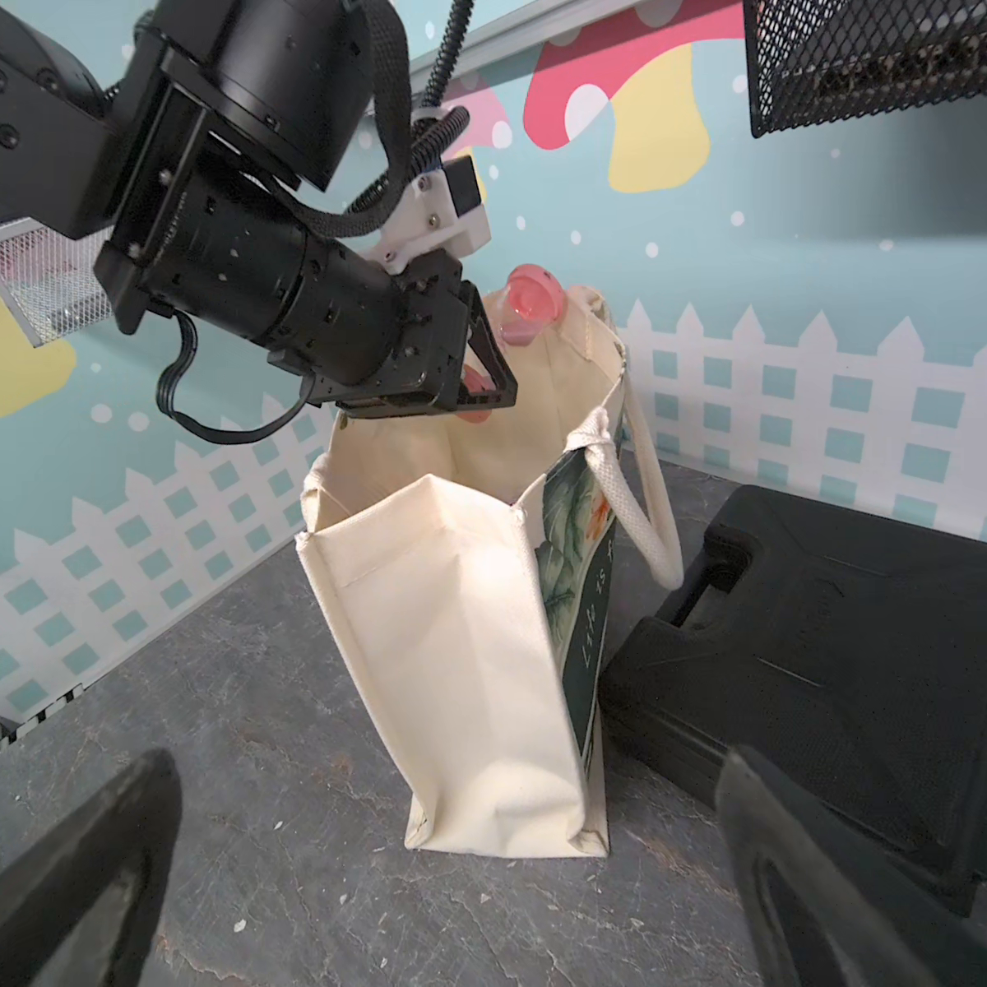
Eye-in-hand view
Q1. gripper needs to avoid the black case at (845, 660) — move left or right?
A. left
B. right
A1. A

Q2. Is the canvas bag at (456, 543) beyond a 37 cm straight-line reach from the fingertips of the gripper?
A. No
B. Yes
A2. A

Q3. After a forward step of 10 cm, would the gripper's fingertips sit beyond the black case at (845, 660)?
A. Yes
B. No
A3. B

